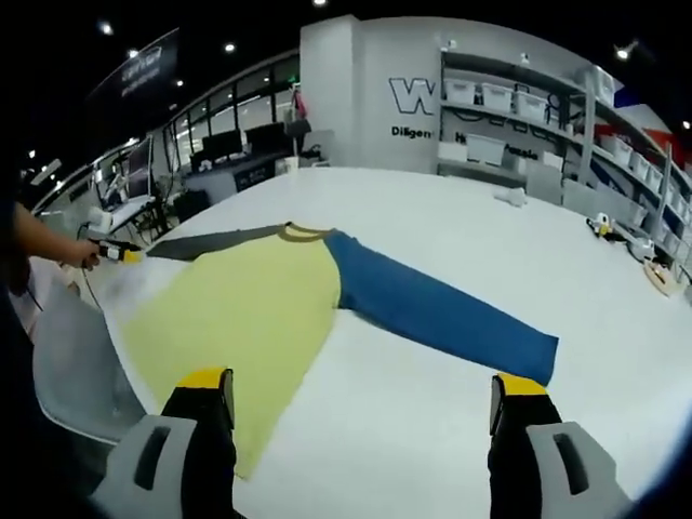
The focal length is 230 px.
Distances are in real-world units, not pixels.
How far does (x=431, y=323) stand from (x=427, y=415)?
120 mm

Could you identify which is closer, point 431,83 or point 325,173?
point 325,173

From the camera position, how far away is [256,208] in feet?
2.168

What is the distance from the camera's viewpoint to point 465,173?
2148 millimetres

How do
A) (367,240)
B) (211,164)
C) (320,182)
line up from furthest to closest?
(211,164) > (320,182) > (367,240)

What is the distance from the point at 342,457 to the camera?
0.148 metres

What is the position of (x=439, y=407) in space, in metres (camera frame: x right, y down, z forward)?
(0.078, 0.132, 0.184)

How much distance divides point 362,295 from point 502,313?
203mm

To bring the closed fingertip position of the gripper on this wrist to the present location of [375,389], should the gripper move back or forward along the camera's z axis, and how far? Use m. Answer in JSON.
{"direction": "forward", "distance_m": 0.079}

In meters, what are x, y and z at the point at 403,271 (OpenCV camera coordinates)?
(0.072, 0.002, 0.359)

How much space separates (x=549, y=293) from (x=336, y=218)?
490 millimetres

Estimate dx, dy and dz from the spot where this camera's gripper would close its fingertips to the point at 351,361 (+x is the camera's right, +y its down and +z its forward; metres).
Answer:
(-0.018, 0.043, 0.107)

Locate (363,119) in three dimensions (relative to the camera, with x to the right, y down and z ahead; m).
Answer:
(0.063, -1.806, 2.303)

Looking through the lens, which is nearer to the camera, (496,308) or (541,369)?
(541,369)

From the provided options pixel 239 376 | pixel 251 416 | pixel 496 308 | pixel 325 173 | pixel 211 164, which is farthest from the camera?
pixel 211 164

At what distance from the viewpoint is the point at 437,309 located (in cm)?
29.1

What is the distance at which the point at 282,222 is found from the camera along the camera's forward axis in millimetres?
546

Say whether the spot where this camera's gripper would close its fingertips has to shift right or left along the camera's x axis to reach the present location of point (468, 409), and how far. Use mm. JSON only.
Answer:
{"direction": "right", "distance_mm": 97}

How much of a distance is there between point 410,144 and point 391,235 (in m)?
2.355

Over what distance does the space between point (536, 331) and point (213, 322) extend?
45.6 cm

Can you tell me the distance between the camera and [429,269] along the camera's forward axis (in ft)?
1.205

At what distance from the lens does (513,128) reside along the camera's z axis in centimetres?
169.9

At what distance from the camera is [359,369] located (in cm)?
22.7

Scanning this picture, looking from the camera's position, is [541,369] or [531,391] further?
[541,369]

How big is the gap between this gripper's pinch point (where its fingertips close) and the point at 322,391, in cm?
11.2

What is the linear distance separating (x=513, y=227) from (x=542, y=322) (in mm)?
355

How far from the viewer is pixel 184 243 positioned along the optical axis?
0.491 meters
